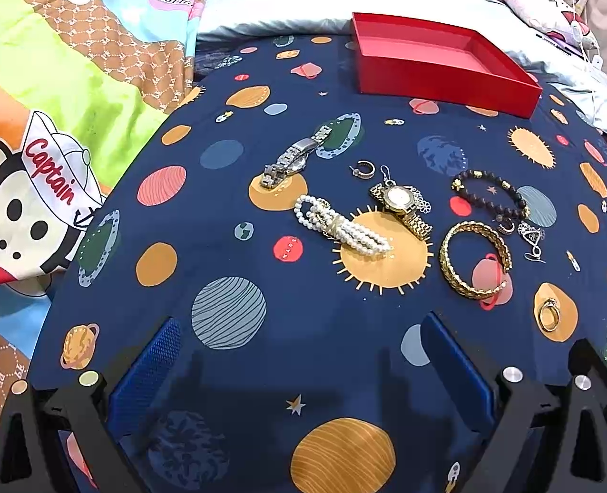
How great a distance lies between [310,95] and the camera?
30.0 centimetres

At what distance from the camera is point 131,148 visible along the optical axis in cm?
31.4

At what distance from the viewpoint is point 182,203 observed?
0.727 feet

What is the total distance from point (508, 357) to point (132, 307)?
0.25 meters

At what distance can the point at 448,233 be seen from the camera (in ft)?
0.62

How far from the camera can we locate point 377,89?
288 mm

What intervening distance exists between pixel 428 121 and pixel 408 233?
0.15 m

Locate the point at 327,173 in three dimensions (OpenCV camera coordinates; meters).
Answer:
(0.019, -0.059, 0.231)

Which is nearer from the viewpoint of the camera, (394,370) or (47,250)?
(394,370)

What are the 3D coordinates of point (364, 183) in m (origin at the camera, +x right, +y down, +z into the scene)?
(0.048, -0.049, 0.223)

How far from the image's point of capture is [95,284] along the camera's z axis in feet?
0.60

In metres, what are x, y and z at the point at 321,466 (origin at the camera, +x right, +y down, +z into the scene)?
(0.010, 0.116, 0.122)

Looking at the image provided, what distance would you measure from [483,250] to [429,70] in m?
0.20

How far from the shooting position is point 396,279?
0.18 m

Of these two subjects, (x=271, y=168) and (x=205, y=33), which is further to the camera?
(x=205, y=33)

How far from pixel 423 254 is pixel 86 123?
1.219 ft

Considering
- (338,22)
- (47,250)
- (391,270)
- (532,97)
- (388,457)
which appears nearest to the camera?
(388,457)

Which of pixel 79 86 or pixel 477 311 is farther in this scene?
pixel 79 86

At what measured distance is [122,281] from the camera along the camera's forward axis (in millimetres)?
184

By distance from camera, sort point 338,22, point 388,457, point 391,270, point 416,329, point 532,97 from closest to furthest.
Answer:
point 388,457, point 416,329, point 391,270, point 532,97, point 338,22

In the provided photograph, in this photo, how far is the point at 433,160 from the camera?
234mm

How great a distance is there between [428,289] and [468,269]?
0.118 ft

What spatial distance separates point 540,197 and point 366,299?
0.666ft
